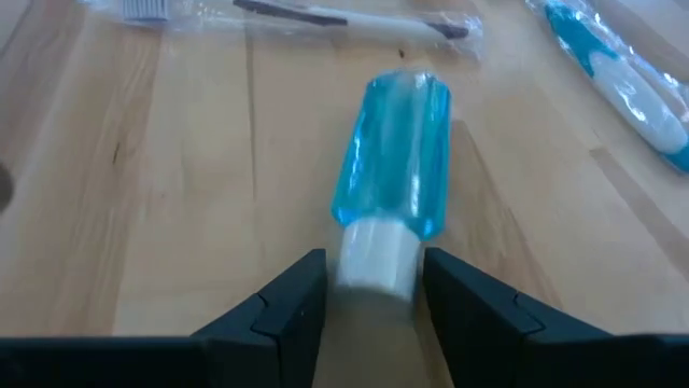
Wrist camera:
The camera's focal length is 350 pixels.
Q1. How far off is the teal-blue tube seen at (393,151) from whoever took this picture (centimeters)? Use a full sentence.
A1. Along the camera's viewing axis, the teal-blue tube seen at (393,151) is 11.0 centimeters out.

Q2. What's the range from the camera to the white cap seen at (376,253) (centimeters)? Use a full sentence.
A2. The z-distance from the camera to the white cap seen at (376,253) is 9.1 centimeters.

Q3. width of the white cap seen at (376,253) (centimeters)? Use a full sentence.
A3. In reality, the white cap seen at (376,253) is 2.1 centimeters wide.

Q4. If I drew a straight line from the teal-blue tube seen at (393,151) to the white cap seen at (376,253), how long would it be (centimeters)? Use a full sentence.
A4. The segment joining the teal-blue tube seen at (393,151) and the white cap seen at (376,253) has a length of 3.6 centimeters.

